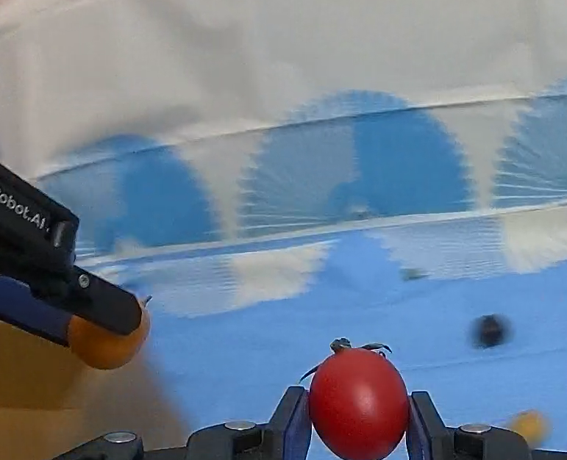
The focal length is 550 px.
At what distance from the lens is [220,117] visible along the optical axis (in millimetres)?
628

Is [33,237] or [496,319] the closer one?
[33,237]

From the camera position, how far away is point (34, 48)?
647mm

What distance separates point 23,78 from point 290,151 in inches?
14.79

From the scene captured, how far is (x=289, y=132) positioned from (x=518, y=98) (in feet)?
0.851

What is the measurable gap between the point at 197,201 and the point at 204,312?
14.6cm

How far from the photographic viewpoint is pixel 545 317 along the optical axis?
0.420m

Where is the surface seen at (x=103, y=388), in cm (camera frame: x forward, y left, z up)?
(31.3, 11.2, -9.3)

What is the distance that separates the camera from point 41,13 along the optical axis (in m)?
0.639

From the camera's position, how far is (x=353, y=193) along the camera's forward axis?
24.56 inches

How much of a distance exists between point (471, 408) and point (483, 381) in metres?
0.029

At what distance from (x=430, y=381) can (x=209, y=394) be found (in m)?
0.187

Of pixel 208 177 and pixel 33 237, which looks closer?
pixel 33 237

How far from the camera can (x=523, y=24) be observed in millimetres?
540

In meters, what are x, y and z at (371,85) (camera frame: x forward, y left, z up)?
(0.591, -0.093, 0.161)

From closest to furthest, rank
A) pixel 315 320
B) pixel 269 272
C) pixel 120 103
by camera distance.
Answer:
pixel 315 320 → pixel 269 272 → pixel 120 103

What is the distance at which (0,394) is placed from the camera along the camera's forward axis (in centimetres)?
44.7

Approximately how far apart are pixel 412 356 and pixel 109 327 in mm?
283

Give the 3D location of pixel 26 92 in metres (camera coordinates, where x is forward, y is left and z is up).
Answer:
(0.657, 0.342, 0.183)

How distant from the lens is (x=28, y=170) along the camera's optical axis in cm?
67.0

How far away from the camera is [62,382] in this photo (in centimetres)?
41.7

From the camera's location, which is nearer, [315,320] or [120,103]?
[315,320]

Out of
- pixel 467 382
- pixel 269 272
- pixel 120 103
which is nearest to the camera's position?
pixel 467 382
